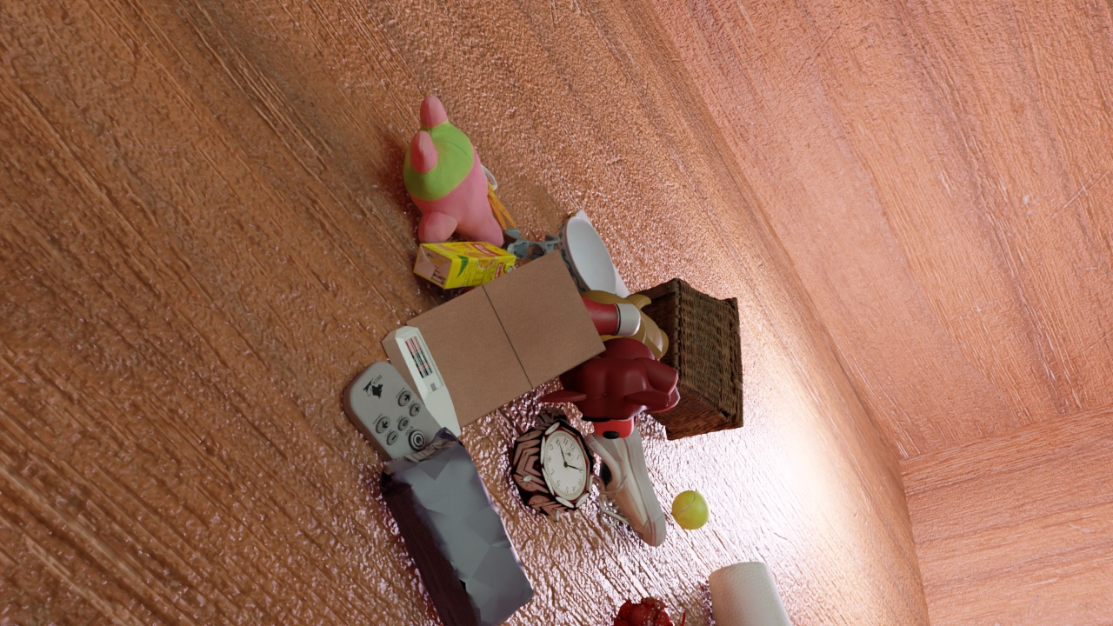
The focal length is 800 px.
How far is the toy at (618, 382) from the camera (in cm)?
104.0
